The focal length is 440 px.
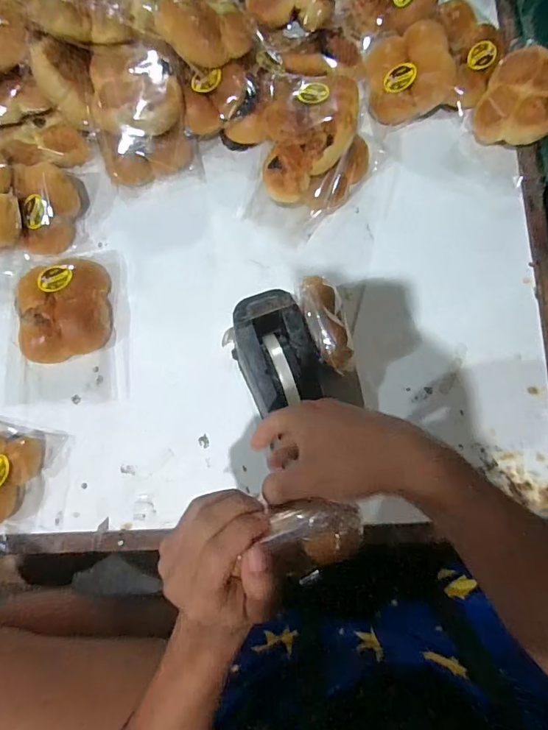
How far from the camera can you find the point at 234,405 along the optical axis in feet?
1.79

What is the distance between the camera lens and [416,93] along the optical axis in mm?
574

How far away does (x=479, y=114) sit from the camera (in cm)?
57.4

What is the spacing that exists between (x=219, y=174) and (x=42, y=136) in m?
0.23

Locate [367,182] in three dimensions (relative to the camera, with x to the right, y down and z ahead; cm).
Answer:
(12.3, -24.2, 58.7)

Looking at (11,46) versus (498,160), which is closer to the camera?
(11,46)

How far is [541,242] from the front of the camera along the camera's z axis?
21.96 inches

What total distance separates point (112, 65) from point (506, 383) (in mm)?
613

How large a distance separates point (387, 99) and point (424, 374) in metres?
0.36

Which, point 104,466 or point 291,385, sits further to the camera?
point 104,466

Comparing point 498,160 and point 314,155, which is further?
point 498,160

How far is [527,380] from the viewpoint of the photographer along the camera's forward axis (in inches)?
21.34

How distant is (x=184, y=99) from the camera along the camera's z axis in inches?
21.45

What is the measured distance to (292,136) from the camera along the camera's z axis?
545 millimetres

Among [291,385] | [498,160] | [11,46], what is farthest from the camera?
[498,160]

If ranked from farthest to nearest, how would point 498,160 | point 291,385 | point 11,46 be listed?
point 498,160 > point 11,46 > point 291,385

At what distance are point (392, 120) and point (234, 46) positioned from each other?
0.22 m

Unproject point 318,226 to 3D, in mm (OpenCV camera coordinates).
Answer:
(58, -181, 579)

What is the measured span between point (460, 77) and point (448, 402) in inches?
16.44

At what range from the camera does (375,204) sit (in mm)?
586

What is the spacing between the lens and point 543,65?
0.55 meters

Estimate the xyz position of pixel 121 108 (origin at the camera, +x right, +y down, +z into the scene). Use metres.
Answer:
(-0.178, -0.301, 0.521)

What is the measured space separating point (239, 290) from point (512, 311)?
34.7 centimetres
